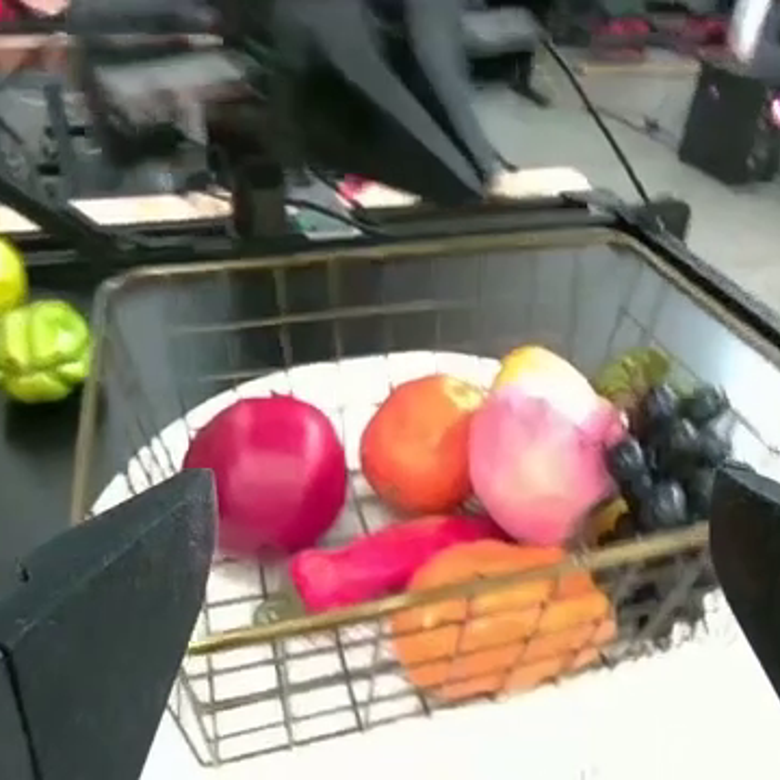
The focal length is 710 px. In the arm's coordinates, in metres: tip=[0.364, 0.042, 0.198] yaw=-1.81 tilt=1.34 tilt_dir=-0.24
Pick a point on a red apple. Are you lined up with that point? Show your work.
Red apple: at (265, 469)
Where the gripper would land if lowered straight down: below the picture
Error right in the picture ≈ -0.073 m
Error up in the picture ≈ 0.163 m
Picture right, in the arm's axes = (cos(yaw), sin(yaw)) = (cos(-1.81), sin(-1.81)) = (-0.237, -0.972)
Picture up, in the arm's axes = (-sin(yaw), cos(yaw)) = (0.972, -0.237)
Move = error right × picture right + error up × picture up = -0.073 × (-0.237, -0.972) + 0.163 × (0.972, -0.237) = (0.176, 0.032) m
Target = tip + move = (0.364, 0.042) + (0.176, 0.032) = (0.540, 0.074) m
Length of the move = √(0.176² + 0.032²) = 0.179 m
Lined up (within 0.02 m)? 0.179 ≥ 0.02, so no
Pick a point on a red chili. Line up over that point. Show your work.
Red chili: at (369, 557)
Where the gripper would land if lowered straight down: below the picture
Error right in the picture ≈ -0.025 m
Error up in the picture ≈ 0.146 m
Picture right, in the arm's axes = (cos(yaw), sin(yaw)) = (cos(-1.81), sin(-1.81)) = (-0.237, -0.972)
Picture up, in the arm's axes = (-sin(yaw), cos(yaw)) = (0.972, -0.237)
Move = error right × picture right + error up × picture up = -0.025 × (-0.237, -0.972) + 0.146 × (0.972, -0.237) = (0.148, -0.010) m
Target = tip + move = (0.364, 0.042) + (0.148, -0.010) = (0.512, 0.032) m
Length of the move = √(0.148² + (-0.010)²) = 0.148 m
Lined up before moving (within 0.02 m)? 0.148 ≥ 0.02, so no
